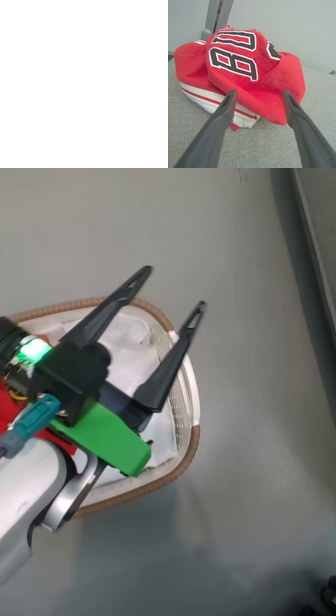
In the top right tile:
Looking at this photo, what's the depth of the jersey located at (x=237, y=65)?
[1] 95 millimeters
[2] 61 millimeters
[3] 148 millimeters
[3]
Looking at this photo, what's the depth of the seat located at (x=327, y=121)?
[1] 101 millimeters
[2] 63 millimeters
[3] 264 millimeters
[4] 164 millimeters
[3]
Looking at this photo, what's the depth of point (x=248, y=117)?
[1] 166 millimeters
[2] 327 millimeters
[1]
Looking at this photo, what's the depth of point (x=234, y=70)?
[1] 85 millimeters
[2] 50 millimeters
[3] 146 millimeters
[4] 29 millimeters
[3]
Looking at this photo, what's the depth of point (x=334, y=98)?
[1] 105 millimeters
[2] 191 millimeters
[3] 634 millimeters
[4] 348 millimeters
[4]
Looking at this photo, what's the depth of point (x=296, y=25)?
[1] 361 millimeters
[2] 151 millimeters
[3] 557 millimeters
[4] 233 millimeters
[3]
